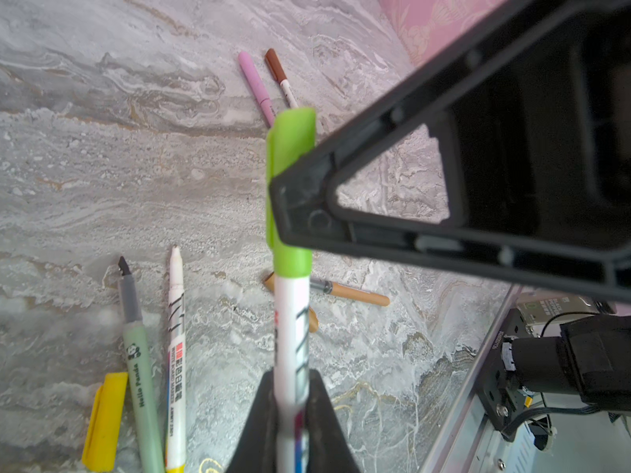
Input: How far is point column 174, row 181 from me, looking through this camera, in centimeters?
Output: 20.2 centimeters
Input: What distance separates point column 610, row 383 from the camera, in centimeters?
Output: 30.1 centimeters
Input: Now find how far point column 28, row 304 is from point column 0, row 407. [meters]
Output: 0.046 meters
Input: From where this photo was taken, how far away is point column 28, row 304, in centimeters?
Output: 13.3 centimeters
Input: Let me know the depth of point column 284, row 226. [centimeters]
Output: 6.2 centimeters
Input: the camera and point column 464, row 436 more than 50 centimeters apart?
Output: no
